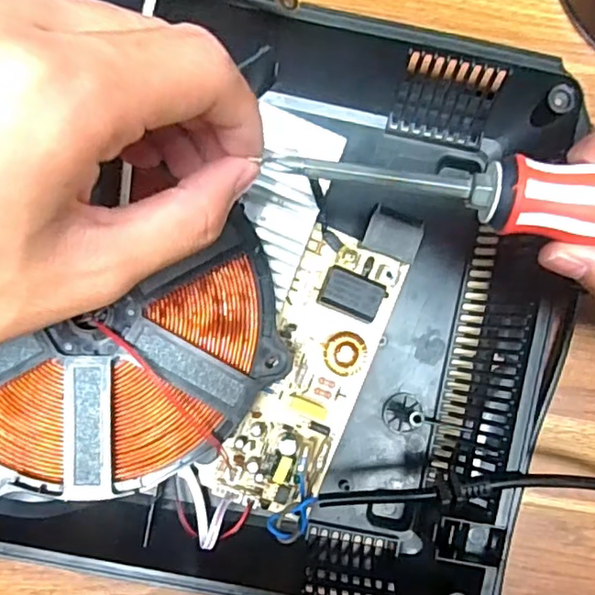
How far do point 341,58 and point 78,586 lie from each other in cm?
30.8

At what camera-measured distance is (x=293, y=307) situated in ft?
1.019

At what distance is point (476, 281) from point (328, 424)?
11.6 centimetres

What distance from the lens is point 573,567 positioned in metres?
0.326

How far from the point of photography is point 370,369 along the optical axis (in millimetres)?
315

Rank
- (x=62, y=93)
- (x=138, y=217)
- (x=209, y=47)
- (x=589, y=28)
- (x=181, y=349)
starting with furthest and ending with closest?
(x=589, y=28)
(x=181, y=349)
(x=138, y=217)
(x=209, y=47)
(x=62, y=93)

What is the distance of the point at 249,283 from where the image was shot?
28.4cm

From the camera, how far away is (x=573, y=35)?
36.3cm

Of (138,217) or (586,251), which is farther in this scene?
(586,251)

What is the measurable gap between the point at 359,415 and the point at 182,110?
0.200 m

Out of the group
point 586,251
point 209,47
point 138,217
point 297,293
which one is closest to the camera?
point 209,47

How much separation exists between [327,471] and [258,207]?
0.137m

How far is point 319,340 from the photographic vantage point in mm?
312

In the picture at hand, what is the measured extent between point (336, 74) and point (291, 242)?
86mm

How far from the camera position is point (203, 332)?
0.916ft

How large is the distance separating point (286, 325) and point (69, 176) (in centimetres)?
17.7

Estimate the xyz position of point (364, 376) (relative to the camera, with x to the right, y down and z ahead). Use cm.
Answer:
(3.4, 4.2, 30.8)

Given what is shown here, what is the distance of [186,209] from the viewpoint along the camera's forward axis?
18.7 cm

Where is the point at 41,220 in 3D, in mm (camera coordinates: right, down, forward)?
(-59, -17, 146)

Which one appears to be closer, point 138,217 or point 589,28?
point 138,217

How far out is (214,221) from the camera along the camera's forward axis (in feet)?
0.631

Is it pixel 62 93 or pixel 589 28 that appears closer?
pixel 62 93

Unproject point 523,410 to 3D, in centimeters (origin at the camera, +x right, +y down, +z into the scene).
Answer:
(10.6, 5.4, 27.8)
